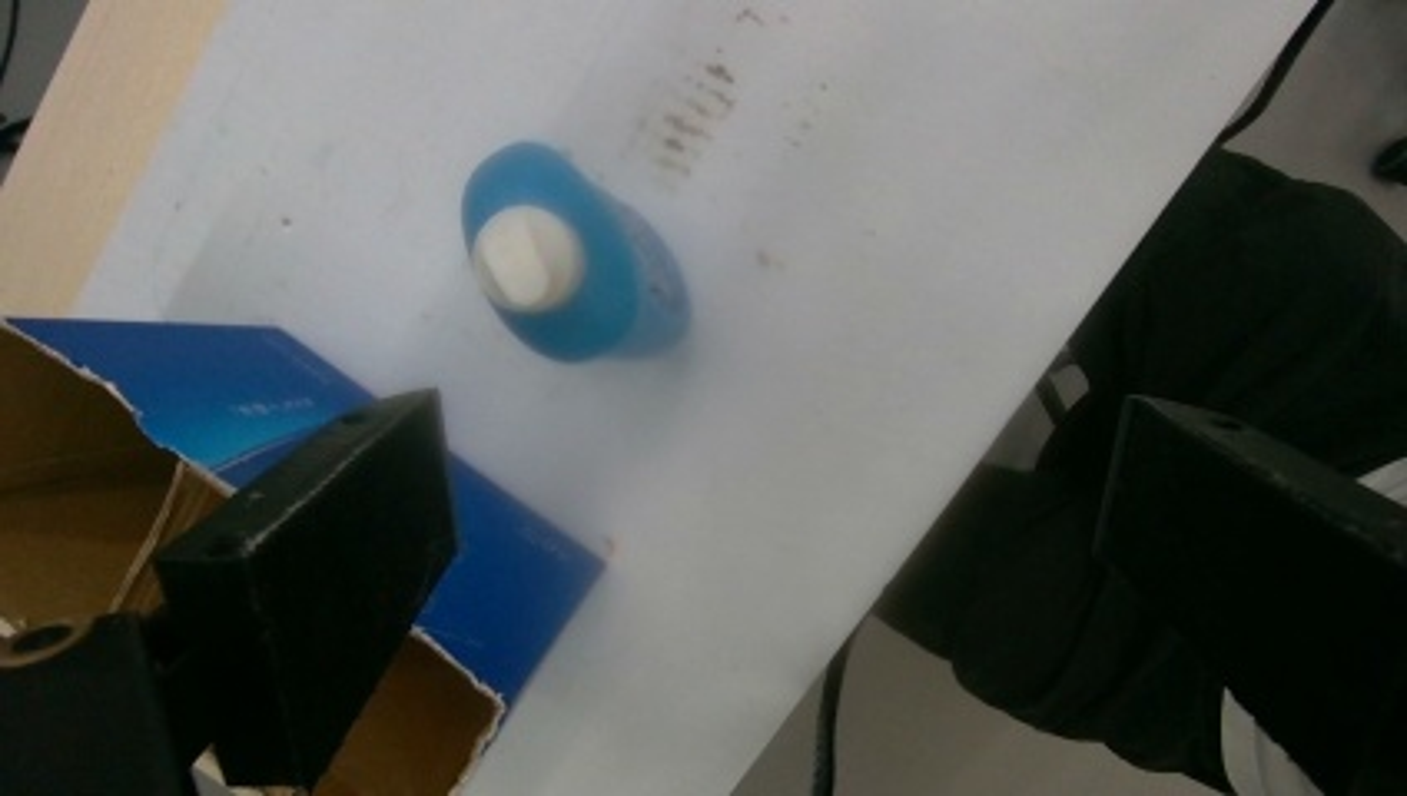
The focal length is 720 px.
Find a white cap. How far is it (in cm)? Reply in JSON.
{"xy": [525, 257], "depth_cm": 21.3}
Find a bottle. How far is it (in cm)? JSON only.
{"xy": [572, 263], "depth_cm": 22.3}
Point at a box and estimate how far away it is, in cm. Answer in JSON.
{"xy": [154, 409], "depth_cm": 28.3}
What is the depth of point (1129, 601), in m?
0.480
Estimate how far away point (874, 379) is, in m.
0.400
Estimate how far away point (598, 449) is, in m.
0.419
